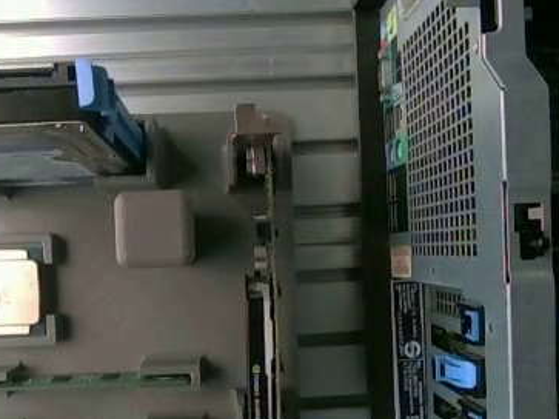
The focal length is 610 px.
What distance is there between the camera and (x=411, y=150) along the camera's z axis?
319mm

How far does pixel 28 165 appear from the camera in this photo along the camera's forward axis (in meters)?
0.289

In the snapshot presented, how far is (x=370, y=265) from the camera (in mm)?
365

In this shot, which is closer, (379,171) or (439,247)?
(439,247)

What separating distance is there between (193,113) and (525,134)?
0.693ft

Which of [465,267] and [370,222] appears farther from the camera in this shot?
[370,222]

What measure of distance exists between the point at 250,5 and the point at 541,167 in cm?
23.0

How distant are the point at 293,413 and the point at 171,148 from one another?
0.178m

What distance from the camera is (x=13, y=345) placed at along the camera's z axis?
341mm

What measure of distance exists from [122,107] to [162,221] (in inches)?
2.60

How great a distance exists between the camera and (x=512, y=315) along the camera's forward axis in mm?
212

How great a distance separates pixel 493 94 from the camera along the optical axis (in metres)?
0.223

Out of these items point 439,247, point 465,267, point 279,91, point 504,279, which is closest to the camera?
point 504,279

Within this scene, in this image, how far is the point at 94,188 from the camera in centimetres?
36.4

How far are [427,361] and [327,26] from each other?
21.3 cm

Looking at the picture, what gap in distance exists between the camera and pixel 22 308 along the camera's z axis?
0.340m

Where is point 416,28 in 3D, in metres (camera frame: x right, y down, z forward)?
(0.066, -0.087, 0.307)

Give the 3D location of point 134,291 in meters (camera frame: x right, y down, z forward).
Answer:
(-0.088, 0.050, 0.362)

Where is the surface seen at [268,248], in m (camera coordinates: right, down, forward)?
(-0.005, 0.020, 0.297)

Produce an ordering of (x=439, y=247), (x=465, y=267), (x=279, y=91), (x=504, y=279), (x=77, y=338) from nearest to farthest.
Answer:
(x=504, y=279) < (x=465, y=267) < (x=439, y=247) < (x=77, y=338) < (x=279, y=91)

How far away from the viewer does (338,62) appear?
0.388m

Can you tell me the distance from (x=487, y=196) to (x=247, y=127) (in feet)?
0.319

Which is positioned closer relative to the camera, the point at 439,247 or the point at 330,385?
the point at 439,247
